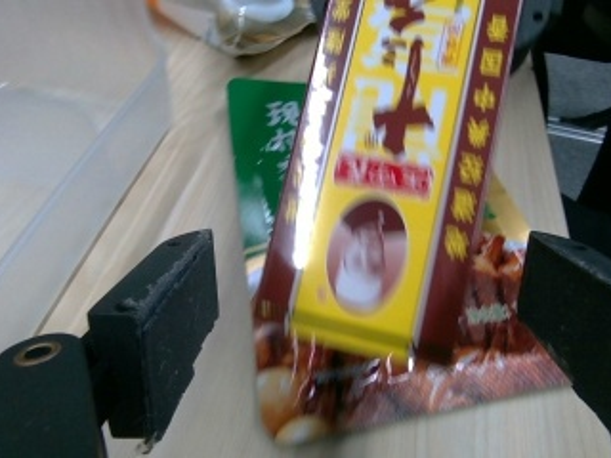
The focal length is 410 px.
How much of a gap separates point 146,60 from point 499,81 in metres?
0.212

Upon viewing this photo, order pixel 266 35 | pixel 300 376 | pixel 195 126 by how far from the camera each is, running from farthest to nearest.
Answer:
pixel 266 35 > pixel 195 126 > pixel 300 376

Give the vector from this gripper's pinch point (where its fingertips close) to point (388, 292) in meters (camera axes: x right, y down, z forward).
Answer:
(0.006, 0.011, 0.002)

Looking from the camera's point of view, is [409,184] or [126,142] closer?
[409,184]

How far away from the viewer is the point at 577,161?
124.1cm

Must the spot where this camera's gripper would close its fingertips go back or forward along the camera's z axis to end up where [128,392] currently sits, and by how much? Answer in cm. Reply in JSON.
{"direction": "back", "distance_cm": 4.6}

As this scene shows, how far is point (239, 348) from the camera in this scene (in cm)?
18.9

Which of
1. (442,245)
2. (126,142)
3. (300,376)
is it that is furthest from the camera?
(126,142)

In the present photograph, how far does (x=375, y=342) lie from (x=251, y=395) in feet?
0.278

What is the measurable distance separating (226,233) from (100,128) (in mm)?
122

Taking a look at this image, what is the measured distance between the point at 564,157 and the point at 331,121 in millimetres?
1400

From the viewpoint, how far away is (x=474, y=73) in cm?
11.3

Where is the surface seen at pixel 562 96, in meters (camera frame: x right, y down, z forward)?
(0.937, -0.485, 1.444)

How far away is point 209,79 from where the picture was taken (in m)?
0.314

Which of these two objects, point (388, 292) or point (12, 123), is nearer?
point (388, 292)

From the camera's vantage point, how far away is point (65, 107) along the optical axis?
28.4 cm

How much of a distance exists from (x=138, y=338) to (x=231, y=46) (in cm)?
27.5

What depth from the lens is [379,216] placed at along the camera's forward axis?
0.115 metres

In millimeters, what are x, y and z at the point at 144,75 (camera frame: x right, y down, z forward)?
(-98, -94, 258)

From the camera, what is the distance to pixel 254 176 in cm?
24.0

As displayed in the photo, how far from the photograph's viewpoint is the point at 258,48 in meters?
0.304

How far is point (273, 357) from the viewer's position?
6.95 inches

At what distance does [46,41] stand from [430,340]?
0.278 meters

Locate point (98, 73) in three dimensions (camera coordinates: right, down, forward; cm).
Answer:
(-12.9, -9.7, 26.4)

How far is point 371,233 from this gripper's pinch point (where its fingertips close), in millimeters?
7

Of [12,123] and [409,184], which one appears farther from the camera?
[12,123]

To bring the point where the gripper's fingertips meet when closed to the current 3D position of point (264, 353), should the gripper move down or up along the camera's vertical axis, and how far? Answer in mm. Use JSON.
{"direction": "down", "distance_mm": 47}
